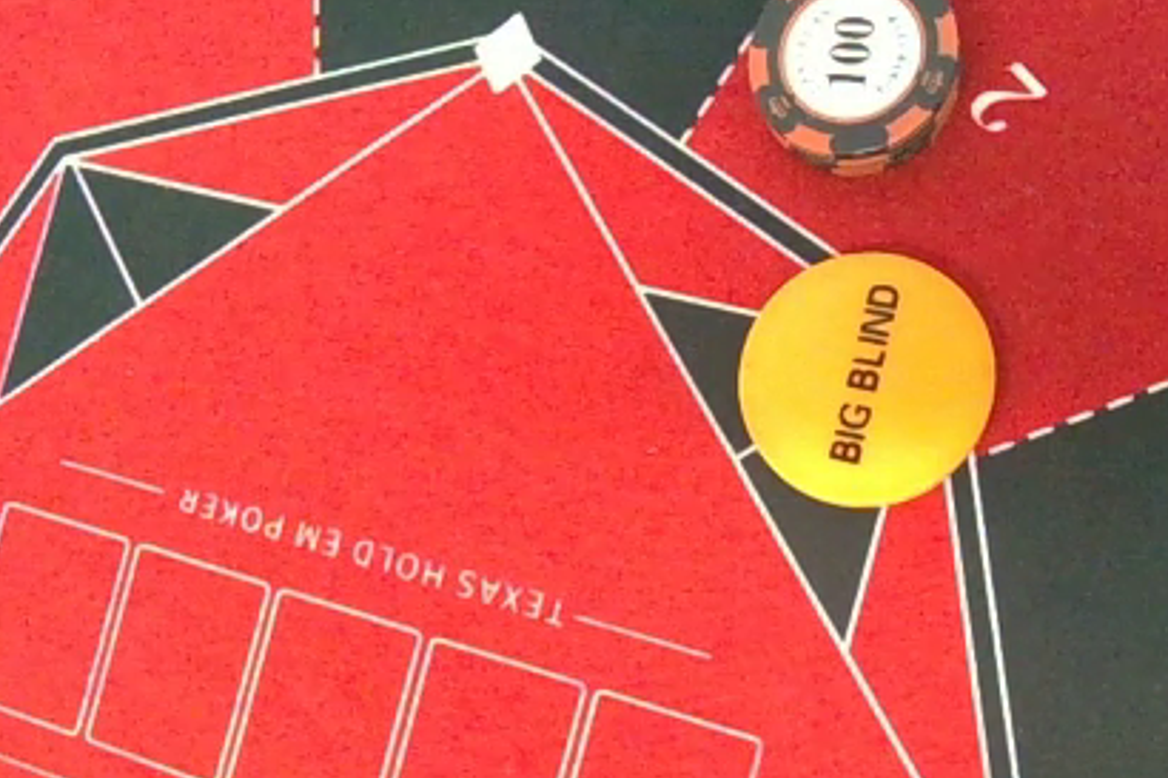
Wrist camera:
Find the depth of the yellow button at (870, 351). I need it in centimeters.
approx. 21.1 centimeters
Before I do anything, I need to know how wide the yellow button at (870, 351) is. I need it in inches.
approx. 1.9 inches
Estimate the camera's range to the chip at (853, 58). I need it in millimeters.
approx. 209 millimeters
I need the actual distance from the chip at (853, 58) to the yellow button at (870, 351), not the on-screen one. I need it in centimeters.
approx. 5.5 centimeters
